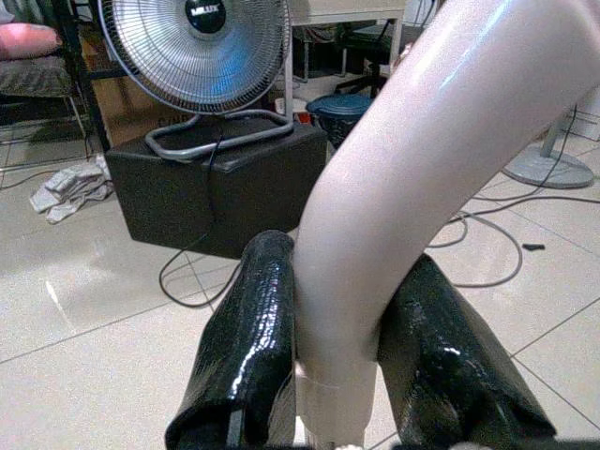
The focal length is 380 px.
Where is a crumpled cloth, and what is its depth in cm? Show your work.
Position in the image: (67, 188)
Endpoints: (62, 169), (80, 206)
Apparent size = √((80 − 62)² + (206 − 169)²) = 41 px
True size ≈ 13.6 cm
Distance from the camera = focal length × true size / apparent size = 380 × 13.6 / 41 = 126.0 cm
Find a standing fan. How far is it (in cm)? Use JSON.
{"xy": [194, 47], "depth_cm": 85.2}
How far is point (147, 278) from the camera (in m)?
0.965
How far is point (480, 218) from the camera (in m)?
1.185
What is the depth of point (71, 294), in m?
0.923
